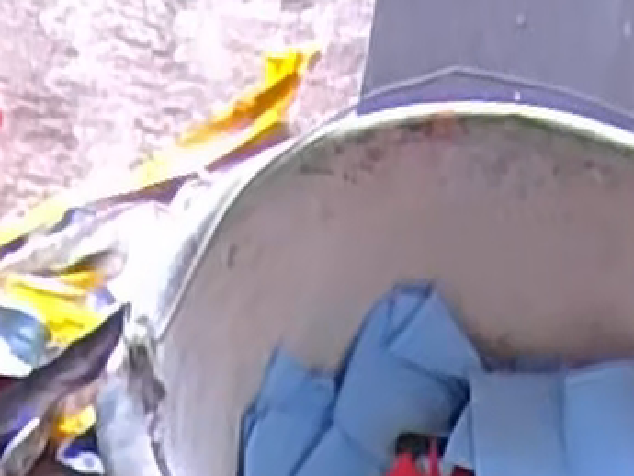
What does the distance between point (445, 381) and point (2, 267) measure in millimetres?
275

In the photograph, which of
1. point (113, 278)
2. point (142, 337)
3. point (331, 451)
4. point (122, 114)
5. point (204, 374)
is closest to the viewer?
point (142, 337)

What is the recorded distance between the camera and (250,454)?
54.7cm

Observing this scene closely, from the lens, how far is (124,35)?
93.8 cm

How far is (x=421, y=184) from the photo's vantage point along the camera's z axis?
565 millimetres

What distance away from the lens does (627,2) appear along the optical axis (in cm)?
83.1

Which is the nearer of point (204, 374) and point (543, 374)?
point (204, 374)

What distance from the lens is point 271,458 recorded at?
55.3 cm

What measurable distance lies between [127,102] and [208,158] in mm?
72

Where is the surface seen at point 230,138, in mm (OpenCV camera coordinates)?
(-51, -58, 856)

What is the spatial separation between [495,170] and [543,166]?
0.060ft

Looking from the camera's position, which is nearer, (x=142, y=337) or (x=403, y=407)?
(x=142, y=337)

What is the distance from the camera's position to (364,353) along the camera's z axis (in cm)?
58.8

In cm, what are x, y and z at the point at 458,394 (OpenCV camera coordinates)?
(5.8, 6.4, 58.9)

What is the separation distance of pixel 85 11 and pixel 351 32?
17.6cm

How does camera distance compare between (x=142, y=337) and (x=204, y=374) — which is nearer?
(x=142, y=337)

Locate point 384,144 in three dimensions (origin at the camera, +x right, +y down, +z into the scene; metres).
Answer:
(0.026, -0.036, 0.557)

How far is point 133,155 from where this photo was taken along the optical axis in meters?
0.862

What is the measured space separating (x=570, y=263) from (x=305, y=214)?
0.351 ft

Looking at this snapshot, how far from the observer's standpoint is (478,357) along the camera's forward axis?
23.67 inches

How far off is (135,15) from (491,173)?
1.462ft

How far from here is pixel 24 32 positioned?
938 mm

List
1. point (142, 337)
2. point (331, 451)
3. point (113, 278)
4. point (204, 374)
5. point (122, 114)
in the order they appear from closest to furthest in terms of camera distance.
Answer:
point (142, 337) < point (204, 374) < point (331, 451) < point (113, 278) < point (122, 114)
